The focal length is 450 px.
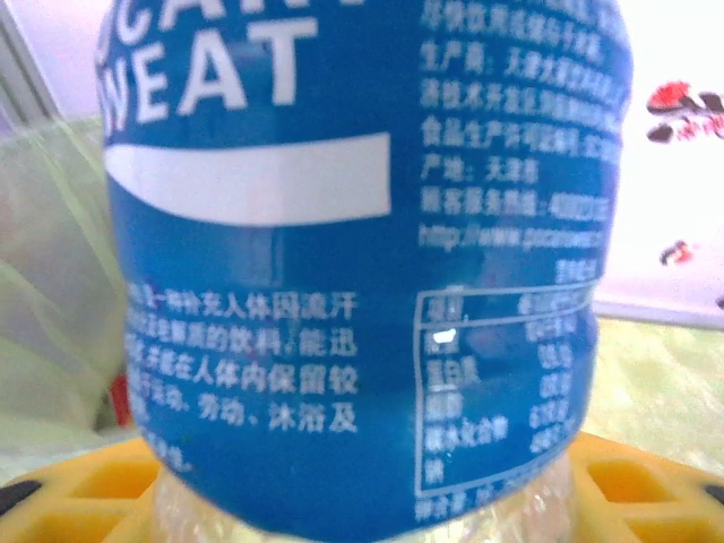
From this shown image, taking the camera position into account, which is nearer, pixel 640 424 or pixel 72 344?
pixel 72 344

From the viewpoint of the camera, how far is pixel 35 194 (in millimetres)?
325

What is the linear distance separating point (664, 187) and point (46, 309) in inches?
24.47

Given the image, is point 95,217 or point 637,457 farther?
point 95,217

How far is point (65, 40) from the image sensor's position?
16.26 inches

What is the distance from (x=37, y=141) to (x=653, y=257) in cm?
66.8

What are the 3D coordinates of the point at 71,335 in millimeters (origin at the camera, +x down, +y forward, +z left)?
(58, 395, 260)

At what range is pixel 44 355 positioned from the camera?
365 millimetres

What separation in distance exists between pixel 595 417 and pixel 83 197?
0.574 meters

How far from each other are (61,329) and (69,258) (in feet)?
0.214

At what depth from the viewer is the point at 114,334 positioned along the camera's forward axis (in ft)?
1.488

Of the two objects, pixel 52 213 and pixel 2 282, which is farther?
pixel 52 213

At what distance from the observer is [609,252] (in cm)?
57.4

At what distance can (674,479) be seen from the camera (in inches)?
2.61

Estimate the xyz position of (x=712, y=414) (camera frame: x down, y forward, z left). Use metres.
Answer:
(0.175, 0.536, -0.427)

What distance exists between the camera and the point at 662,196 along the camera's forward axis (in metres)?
0.501

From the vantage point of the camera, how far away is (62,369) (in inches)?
15.37
